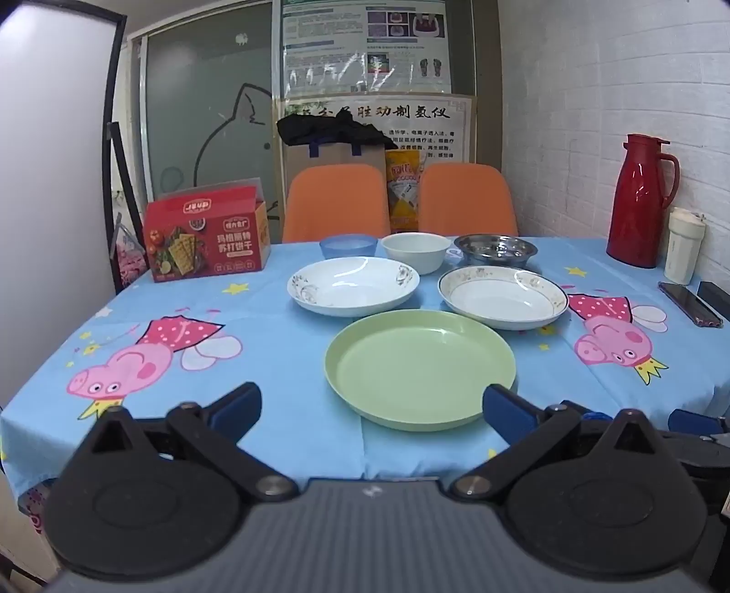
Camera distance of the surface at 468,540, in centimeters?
It's about 4.5 cm away.
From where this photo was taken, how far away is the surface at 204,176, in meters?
The depth is 1.513 m.
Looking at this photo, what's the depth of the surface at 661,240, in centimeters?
Close to 57.2 cm.
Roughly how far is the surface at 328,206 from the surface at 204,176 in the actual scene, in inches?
Approximately 35.4 in.
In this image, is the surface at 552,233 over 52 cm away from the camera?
yep
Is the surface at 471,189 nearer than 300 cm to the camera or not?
yep
